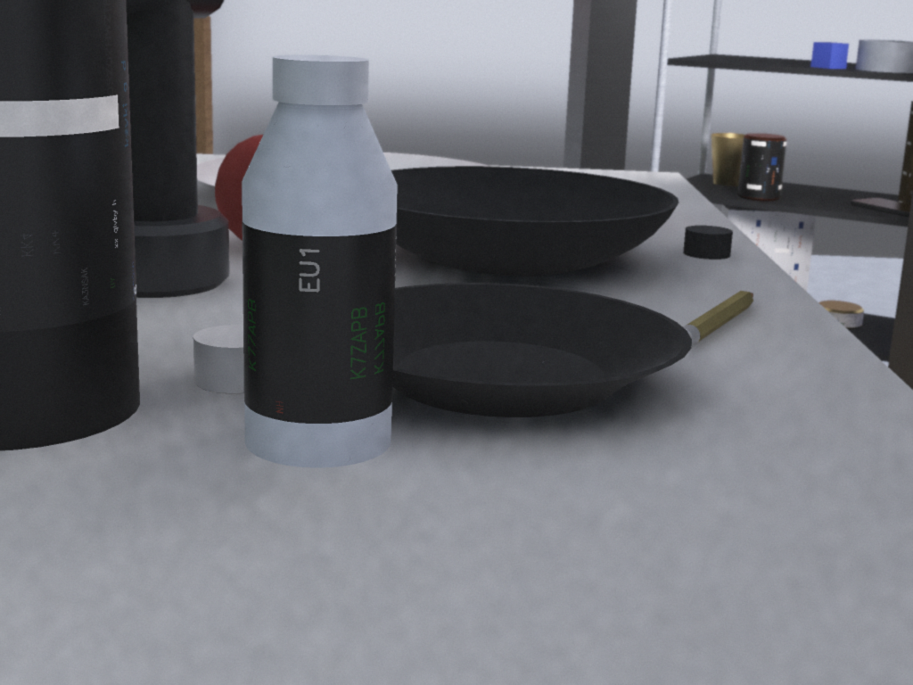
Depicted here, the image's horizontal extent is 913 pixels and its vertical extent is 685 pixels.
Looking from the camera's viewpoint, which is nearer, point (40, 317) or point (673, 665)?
point (673, 665)

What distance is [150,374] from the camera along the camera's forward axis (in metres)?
0.48

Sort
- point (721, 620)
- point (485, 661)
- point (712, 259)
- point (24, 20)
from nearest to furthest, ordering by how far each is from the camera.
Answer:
point (485, 661) < point (721, 620) < point (24, 20) < point (712, 259)

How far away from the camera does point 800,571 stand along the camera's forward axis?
34.0 centimetres

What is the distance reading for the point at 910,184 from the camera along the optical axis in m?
2.17

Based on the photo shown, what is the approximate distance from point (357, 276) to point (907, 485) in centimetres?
19.0

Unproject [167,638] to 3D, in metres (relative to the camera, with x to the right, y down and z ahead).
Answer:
(-0.068, 0.070, 0.294)

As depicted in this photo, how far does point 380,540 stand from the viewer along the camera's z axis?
0.35 m

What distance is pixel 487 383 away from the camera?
418 mm

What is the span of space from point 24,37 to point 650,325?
26.5 centimetres

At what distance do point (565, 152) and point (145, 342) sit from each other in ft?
5.75

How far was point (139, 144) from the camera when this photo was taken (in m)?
0.59

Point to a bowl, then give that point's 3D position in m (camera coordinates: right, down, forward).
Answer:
(523, 202), at (0.042, -0.087, 0.775)

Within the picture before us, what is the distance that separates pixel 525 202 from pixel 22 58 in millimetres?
439

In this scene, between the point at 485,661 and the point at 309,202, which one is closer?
the point at 485,661

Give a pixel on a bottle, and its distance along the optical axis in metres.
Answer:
(318, 271), 0.380 metres

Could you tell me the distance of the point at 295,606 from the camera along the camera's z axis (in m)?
0.31

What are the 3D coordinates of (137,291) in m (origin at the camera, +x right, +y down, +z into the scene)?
(-0.152, -0.024, 0.590)

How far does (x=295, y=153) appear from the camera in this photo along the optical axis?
14.81 inches
